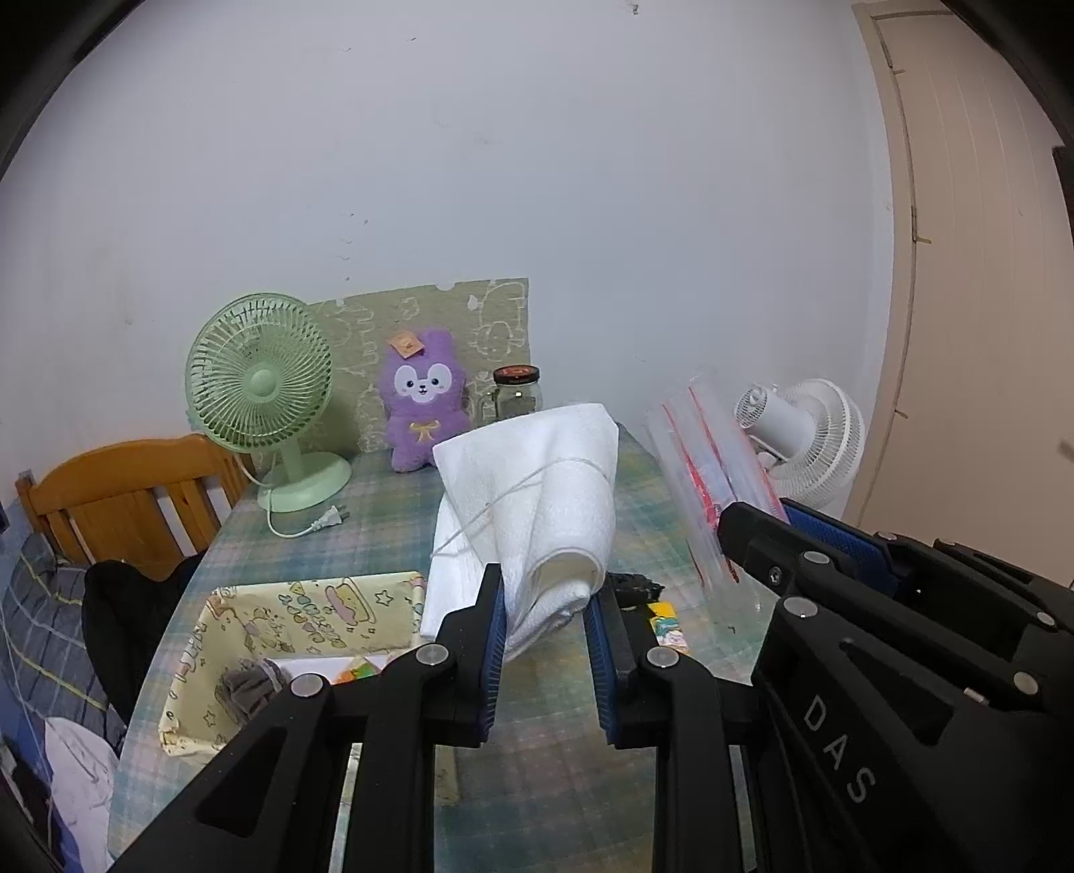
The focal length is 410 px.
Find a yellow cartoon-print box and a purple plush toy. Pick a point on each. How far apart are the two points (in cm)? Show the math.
Yellow cartoon-print box: at (352, 614), depth ≈ 29.2 cm
Purple plush toy: at (419, 386), depth ≈ 61.0 cm
Gap across the image ≈ 24.7 cm
Depth gap = 61.0 - 29.2 = 31.8 cm
Straight-line distance = √(gap across the image² + depth gap²) = √(24.7² + 31.8²) = 40.3 cm
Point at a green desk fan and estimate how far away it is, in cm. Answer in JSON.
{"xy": [259, 364], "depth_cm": 41.7}
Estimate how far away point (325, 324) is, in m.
0.597
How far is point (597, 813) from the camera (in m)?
0.207
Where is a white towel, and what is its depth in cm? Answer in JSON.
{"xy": [550, 534], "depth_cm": 9.5}
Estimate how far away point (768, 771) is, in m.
0.050
